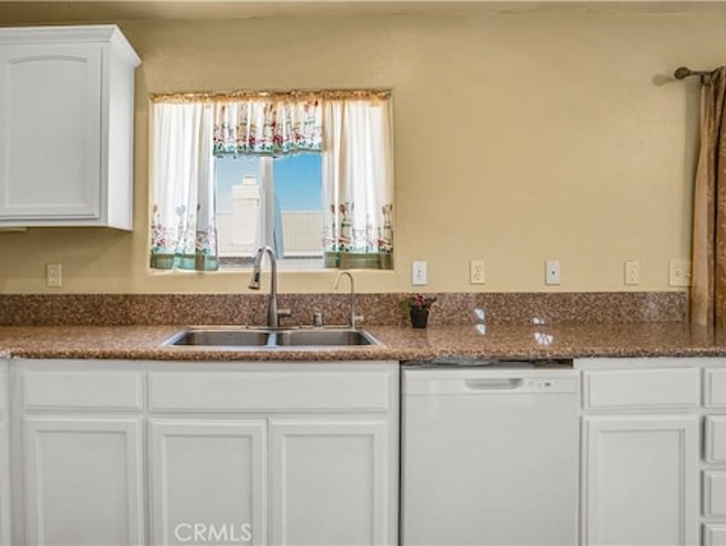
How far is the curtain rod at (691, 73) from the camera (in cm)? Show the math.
Edge pixels: (673, 72), (712, 75)
Physical span: about 17.5 cm
Apparent span = sqrt((712 - 673)^2 + (75 - 72)^2) = 39 px
Focal length: about 510 px
Distance from the camera = focal length * physical span / apparent span = 510 * 17.5 / 39 = 228.8 cm
